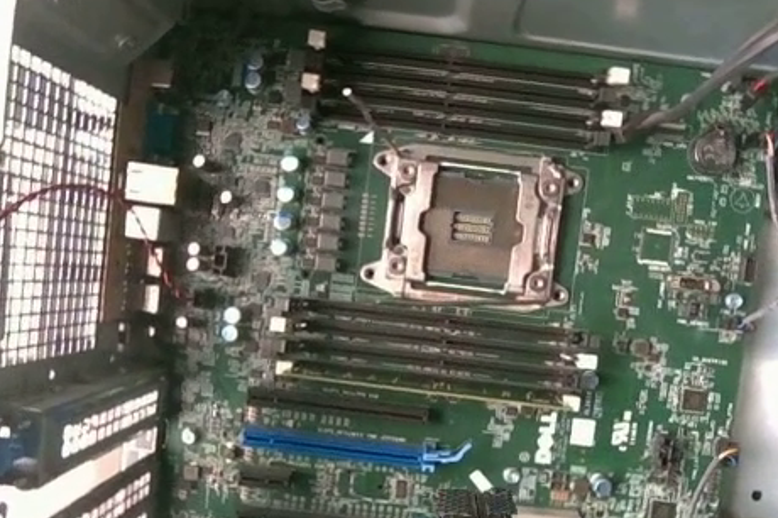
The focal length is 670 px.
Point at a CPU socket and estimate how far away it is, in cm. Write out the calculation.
Location: (472, 232)
Opposite edges: (385, 218), (558, 237)
Size in the image = √((558 − 385)² + (237 − 218)²) = 174 px
Real size ≈ 8.5 cm
Depth = focal length × real size / size in the image = 670 × 8.5 / 174 = 32.7 cm
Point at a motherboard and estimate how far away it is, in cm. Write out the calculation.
Location: (445, 283)
Opposite edges: (171, 321), (739, 321)
Size in the image = 739 − 171 = 568 px
Real size ≈ 27.6 cm
Depth = focal length × real size / size in the image = 670 × 27.6 / 568 = 32.6 cm
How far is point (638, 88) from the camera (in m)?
0.329
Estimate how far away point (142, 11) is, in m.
0.257
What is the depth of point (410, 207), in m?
0.328
